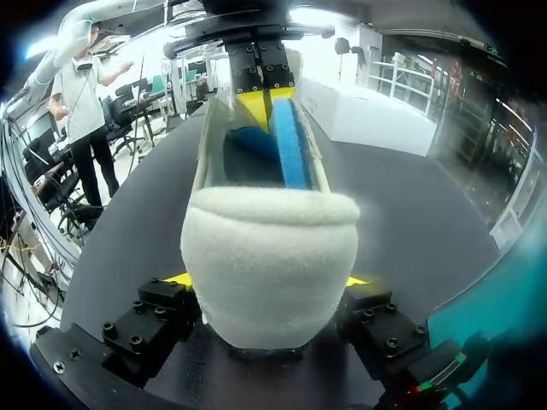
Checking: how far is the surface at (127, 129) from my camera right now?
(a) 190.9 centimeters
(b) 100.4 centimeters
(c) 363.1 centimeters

(a)

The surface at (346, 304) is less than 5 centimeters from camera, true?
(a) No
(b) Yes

(a)

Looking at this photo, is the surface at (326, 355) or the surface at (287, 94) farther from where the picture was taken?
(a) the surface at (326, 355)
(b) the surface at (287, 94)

(b)

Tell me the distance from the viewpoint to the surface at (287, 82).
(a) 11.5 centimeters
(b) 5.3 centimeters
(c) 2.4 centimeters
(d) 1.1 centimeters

(a)

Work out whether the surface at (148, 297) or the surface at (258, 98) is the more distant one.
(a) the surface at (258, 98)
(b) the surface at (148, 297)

(a)

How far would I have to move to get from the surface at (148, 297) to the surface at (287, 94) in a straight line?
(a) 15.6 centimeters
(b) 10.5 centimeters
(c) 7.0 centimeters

(a)

